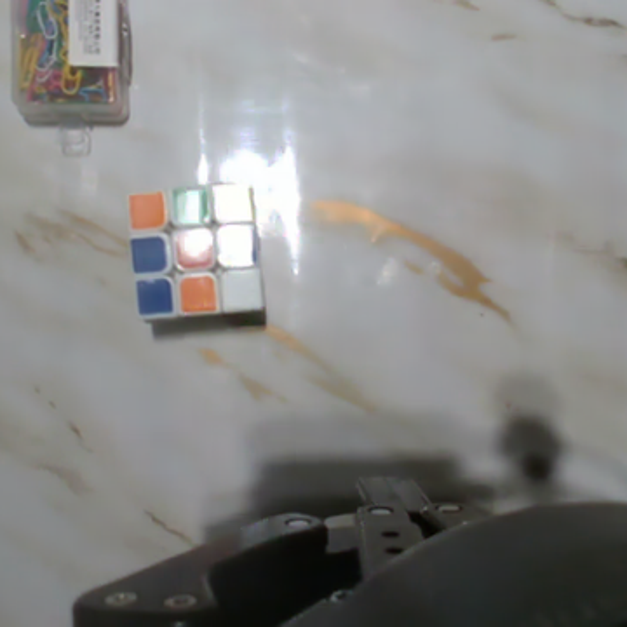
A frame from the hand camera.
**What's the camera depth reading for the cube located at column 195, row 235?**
0.333 m.

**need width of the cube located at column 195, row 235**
0.055 m.

